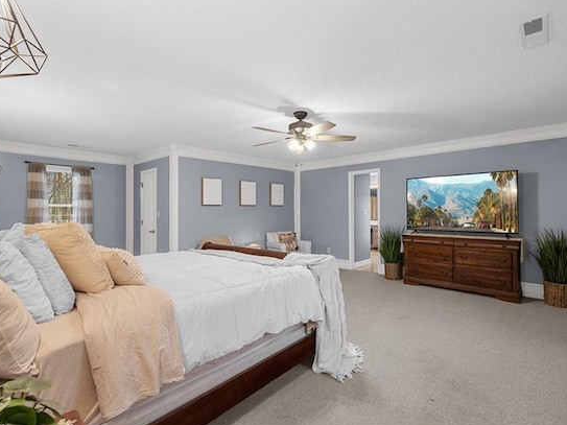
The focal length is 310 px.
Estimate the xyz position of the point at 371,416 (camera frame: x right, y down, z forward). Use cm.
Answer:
(56, 130, 193)

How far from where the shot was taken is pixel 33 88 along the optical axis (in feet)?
9.76

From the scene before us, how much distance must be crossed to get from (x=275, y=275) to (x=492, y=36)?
7.36 feet

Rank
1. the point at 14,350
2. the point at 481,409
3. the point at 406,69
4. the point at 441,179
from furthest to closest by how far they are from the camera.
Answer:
the point at 441,179, the point at 406,69, the point at 481,409, the point at 14,350

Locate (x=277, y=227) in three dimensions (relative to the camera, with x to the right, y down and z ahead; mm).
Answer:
(-127, 335, 7062)

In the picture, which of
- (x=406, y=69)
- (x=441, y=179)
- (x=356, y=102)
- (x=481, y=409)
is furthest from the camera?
(x=441, y=179)

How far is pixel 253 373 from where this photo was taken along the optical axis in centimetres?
206

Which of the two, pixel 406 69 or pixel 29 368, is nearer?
pixel 29 368

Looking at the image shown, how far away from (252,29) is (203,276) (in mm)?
1746

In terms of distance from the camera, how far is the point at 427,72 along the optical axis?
249 centimetres

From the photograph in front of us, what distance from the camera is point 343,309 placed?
2.59m

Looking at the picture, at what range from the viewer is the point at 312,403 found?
208 cm

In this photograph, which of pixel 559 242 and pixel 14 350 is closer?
pixel 14 350

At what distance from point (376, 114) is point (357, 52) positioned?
147 cm

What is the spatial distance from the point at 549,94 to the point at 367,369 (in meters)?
3.21

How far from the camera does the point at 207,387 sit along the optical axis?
184 cm

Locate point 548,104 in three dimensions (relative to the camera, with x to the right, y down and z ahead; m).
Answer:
(2.94, -1.19, 3.21)

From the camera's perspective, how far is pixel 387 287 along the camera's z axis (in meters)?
4.91

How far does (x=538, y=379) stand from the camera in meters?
2.23

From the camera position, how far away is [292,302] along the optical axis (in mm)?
2281

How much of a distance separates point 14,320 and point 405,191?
5.48 m

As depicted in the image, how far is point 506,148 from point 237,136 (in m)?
4.08
